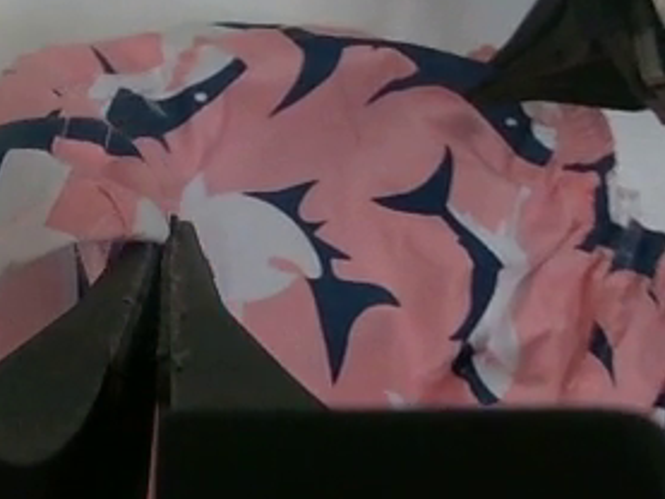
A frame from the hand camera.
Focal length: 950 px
Q1. How far from the camera would you say the point at (589,495) is, in millimetres?
A1. ~35mm

Q2. At what distance from the camera does the point at (625,332) appear, in millimetres?
A2. ~492mm

Q3. Now find how far the point at (15,37) is from the point at (589,495). (in millimetres)
A3. ~409mm

Q4. Give the depth of the point at (234,209) relative to the camera. (in millimetres)
A4. ~422mm

Q5. I'd like the distance from the camera to the point at (15,37). (in millimetres)
A5. ~401mm

Q6. How far is the point at (370,169) from me, looking through this camera, in millimetres?
A6. ~448mm

Q7. I wonder if the point at (118,289) is further away from the camera than the point at (486,320).
A7. no

